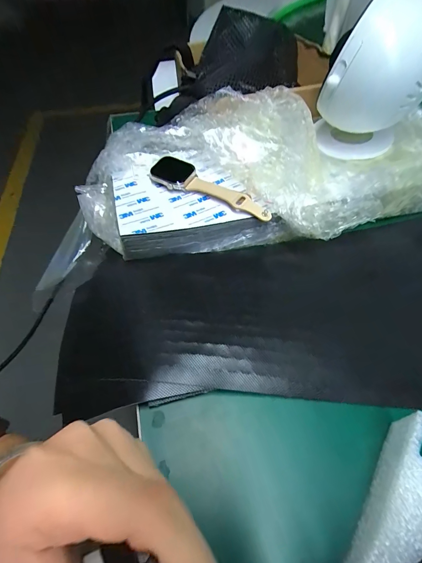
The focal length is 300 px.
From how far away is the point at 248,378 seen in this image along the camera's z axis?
21.4 centimetres

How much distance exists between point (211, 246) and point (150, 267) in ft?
0.209

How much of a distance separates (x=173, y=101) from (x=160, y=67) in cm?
36.8

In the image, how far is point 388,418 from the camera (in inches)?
7.93

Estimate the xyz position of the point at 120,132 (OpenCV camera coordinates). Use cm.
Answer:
(-9.8, -16.0, 32.2)

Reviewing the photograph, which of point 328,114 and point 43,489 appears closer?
point 43,489

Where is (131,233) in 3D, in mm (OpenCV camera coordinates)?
(-69, -42, 261)

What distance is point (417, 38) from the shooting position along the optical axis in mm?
236

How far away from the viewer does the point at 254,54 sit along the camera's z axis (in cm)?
33.5

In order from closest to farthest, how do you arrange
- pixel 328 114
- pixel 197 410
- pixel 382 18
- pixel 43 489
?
pixel 43 489 < pixel 197 410 < pixel 382 18 < pixel 328 114

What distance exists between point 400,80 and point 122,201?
26.2cm

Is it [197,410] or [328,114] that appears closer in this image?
[197,410]

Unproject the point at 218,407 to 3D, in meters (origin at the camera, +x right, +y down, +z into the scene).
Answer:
(0.005, 0.090, 0.215)

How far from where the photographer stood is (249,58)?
336 millimetres

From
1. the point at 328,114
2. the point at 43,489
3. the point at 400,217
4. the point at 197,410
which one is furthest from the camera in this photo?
the point at 400,217

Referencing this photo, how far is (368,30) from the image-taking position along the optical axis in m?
0.239

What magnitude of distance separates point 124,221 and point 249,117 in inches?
6.46

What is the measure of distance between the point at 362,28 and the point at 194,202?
193 mm

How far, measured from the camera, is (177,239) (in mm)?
277

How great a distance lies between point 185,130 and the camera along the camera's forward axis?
30.7 centimetres

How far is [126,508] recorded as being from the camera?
0.079 m

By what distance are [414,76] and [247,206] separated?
6.65 inches

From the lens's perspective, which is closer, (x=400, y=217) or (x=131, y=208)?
(x=131, y=208)
